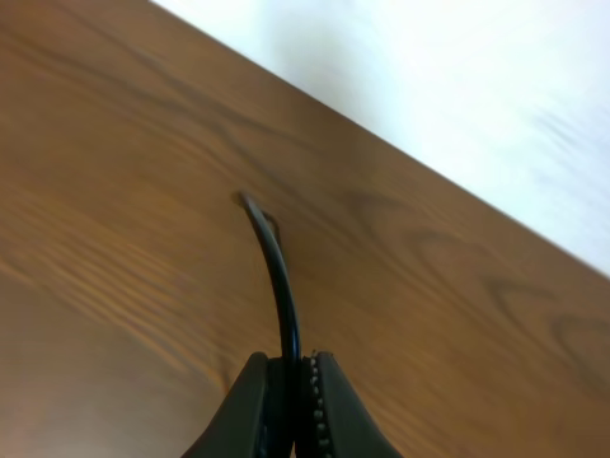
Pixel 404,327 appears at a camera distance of 46.0 cm.
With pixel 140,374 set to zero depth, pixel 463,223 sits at 14.9 cm.
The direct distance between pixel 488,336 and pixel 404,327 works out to 10.6 cm.
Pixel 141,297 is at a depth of 39.9 cm.
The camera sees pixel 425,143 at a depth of 50.8 cm.
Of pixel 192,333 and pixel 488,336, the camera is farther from pixel 488,336.
